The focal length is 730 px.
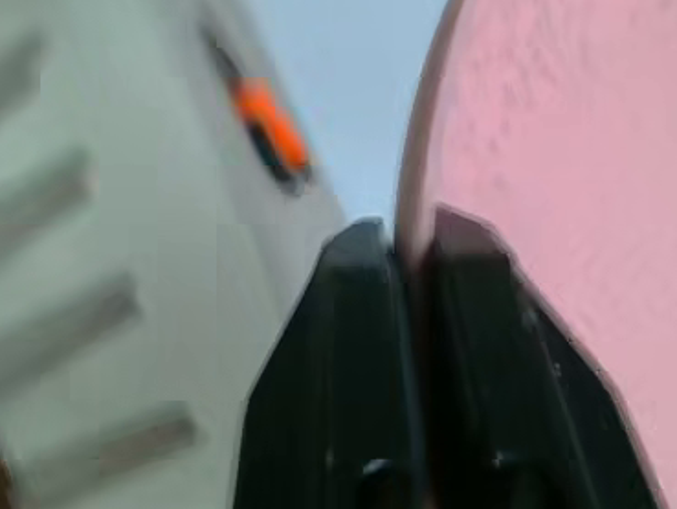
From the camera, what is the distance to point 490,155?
119 mm

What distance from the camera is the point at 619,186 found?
0.138 metres

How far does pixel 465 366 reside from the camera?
0.230 ft

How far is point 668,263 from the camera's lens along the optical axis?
14.4 centimetres

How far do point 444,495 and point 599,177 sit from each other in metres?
0.083

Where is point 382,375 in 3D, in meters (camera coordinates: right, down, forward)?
(0.004, 0.011, 0.068)

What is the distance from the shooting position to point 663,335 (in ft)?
0.465

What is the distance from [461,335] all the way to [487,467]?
0.042 ft

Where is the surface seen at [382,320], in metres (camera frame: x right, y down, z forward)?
(0.004, 0.006, 0.072)

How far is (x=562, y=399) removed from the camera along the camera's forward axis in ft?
0.222

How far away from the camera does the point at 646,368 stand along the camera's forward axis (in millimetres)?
138

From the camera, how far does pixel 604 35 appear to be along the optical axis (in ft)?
0.446

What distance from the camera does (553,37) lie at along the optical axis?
0.128 meters

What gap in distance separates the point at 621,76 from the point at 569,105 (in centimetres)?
1.6

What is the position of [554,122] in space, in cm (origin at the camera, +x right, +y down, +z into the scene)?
(3.9, -2.4, 13.0)
